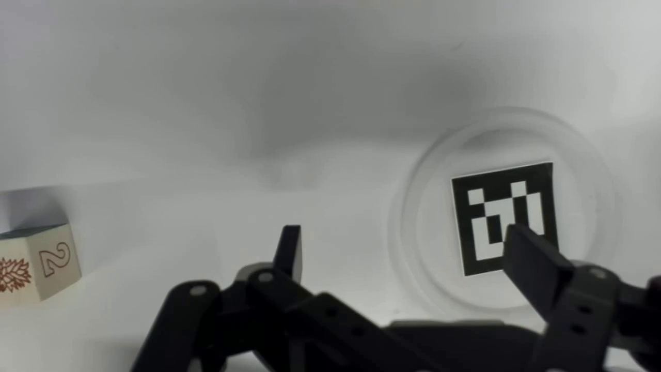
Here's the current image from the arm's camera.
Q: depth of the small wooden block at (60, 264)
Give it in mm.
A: About 188 mm
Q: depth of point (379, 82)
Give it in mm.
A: About 196 mm
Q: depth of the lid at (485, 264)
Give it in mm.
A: About 212 mm
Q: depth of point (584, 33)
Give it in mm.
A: About 199 mm
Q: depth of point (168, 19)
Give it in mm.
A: About 188 mm
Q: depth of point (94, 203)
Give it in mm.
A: About 197 mm
